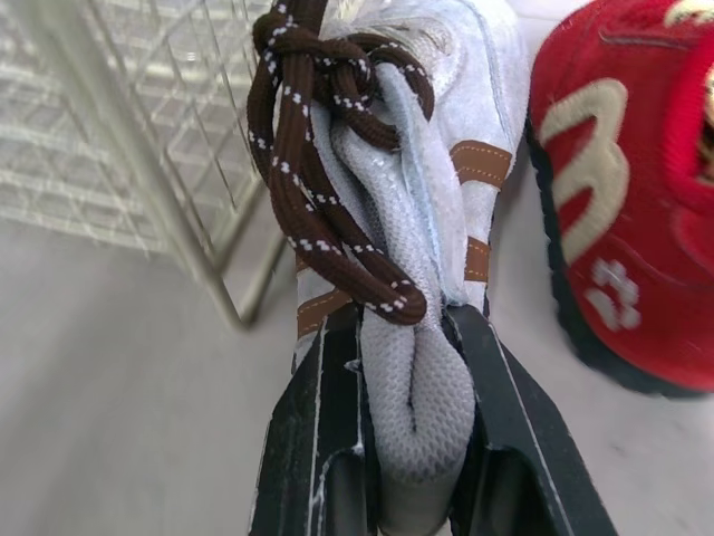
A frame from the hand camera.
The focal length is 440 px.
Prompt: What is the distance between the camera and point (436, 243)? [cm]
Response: Roughly 7.3 centimeters

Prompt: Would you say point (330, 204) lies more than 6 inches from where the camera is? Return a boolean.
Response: False

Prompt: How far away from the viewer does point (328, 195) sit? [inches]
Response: Roughly 2.8 inches

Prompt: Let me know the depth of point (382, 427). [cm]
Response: Roughly 5.9 centimeters

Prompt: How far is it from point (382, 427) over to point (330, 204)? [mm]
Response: Roughly 34 millimeters

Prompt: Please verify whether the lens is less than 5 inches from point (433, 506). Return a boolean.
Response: True

